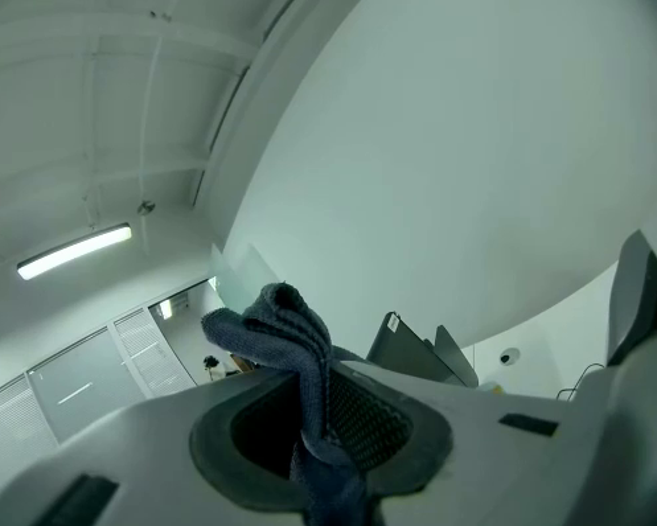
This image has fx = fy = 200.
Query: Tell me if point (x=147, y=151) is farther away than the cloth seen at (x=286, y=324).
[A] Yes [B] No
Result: [A] Yes
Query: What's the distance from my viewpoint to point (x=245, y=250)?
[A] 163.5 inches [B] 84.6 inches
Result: [B] 84.6 inches
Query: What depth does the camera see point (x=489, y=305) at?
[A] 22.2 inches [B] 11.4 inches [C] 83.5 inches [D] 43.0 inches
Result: [D] 43.0 inches
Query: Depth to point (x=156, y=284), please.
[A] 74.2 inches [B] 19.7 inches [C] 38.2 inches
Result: [A] 74.2 inches
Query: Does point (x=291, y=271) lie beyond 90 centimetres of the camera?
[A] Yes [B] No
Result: [A] Yes
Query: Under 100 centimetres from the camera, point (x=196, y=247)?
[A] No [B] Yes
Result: [A] No
